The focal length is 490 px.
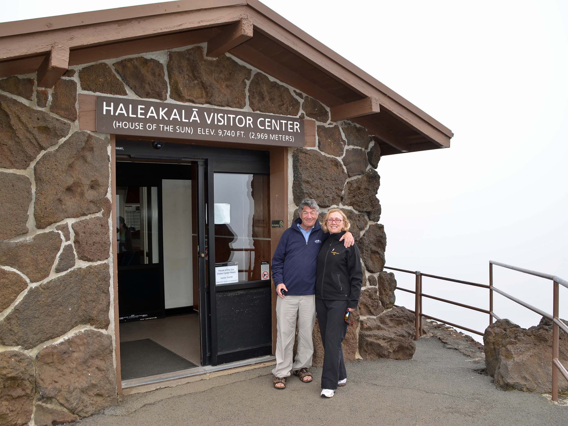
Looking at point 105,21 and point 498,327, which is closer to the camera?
point 105,21

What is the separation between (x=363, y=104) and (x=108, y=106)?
2.55 m

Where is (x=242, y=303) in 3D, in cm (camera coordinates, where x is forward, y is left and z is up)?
(532, 44, -99)

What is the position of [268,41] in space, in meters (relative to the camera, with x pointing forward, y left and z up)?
(4.75, 0.15, 1.66)

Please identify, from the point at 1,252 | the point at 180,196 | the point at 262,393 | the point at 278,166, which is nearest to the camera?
the point at 1,252

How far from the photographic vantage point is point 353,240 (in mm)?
4560

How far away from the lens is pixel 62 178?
403 cm

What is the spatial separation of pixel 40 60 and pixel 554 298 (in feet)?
15.0

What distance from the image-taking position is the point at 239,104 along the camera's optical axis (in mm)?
4962

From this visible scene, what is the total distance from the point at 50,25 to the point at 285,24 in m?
1.98

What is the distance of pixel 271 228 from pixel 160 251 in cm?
300

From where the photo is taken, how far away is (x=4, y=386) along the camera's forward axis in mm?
3716

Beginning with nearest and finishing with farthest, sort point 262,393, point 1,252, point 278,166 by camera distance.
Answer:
point 1,252 < point 262,393 < point 278,166

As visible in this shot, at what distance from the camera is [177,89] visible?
4604 mm

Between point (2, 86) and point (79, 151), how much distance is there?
0.72 metres

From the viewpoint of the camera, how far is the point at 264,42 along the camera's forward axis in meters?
4.78

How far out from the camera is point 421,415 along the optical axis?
13.5 ft

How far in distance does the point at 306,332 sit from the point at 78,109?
2.91 m

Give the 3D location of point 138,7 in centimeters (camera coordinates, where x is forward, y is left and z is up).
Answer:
(389, 114, 162)

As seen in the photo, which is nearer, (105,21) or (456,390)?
(105,21)

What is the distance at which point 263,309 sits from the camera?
214 inches

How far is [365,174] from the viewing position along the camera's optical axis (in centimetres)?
584

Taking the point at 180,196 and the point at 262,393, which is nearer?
the point at 262,393
